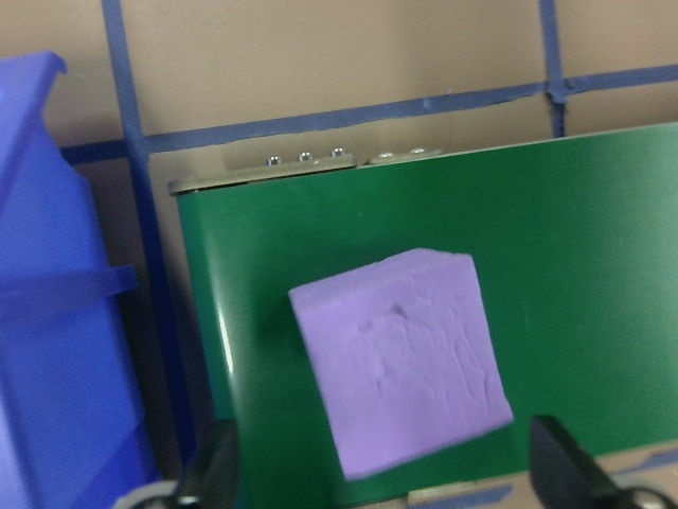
(1) Would you say the purple block seen at <403, 355> or the surface at <623, 223> is farther from the camera?
(A) the surface at <623, 223>
(B) the purple block seen at <403, 355>
Solution: (A)
(2) Can you see whether the surface at <60, 416> or the surface at <72, 144> is farther from the camera?
(A) the surface at <72, 144>
(B) the surface at <60, 416>
Solution: (A)
(3) Estimate the camera's range to the surface at <449, 238>.
(A) 21.3 cm
(B) 42.9 cm
Solution: (A)
(4) Which sits further from the lens, the surface at <215, 322> or the surface at <382, 435>?
(A) the surface at <215, 322>
(B) the surface at <382, 435>
Solution: (A)
(5) Quick one: depth of the surface at <130, 241>?
(A) 27.3 cm
(B) 10.1 cm
(C) 16.6 cm
(D) 6.2 cm
Solution: (A)
